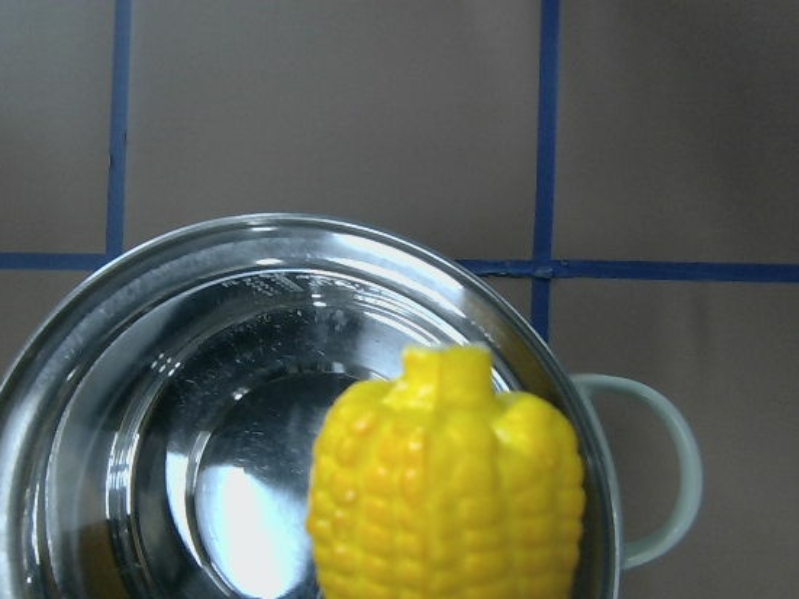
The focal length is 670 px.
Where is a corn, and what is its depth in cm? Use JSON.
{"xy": [448, 499], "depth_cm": 11.2}
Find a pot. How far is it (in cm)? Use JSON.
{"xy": [132, 511], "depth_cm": 32.3}
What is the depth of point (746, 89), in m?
0.36
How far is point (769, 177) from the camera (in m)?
0.36
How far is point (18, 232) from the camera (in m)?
0.39
